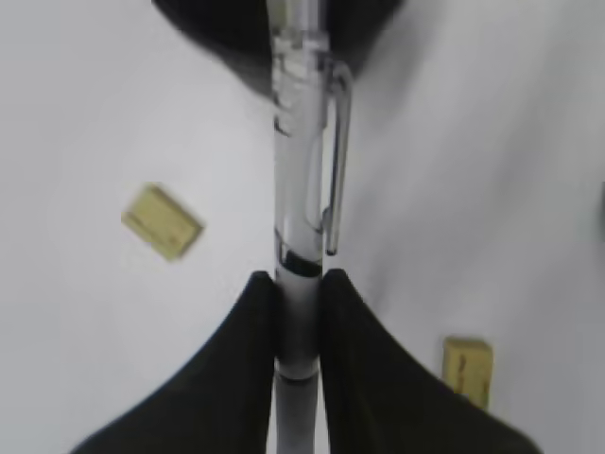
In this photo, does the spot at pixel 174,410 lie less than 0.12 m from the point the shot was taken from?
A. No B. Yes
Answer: B
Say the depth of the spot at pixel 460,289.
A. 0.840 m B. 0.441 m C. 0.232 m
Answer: C
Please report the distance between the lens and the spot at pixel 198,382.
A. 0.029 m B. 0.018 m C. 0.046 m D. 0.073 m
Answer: D
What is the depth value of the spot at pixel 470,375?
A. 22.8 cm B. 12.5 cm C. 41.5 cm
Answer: A
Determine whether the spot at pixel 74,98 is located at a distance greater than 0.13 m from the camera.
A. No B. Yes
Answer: B
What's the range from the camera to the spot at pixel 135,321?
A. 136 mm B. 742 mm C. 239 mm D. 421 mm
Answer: C
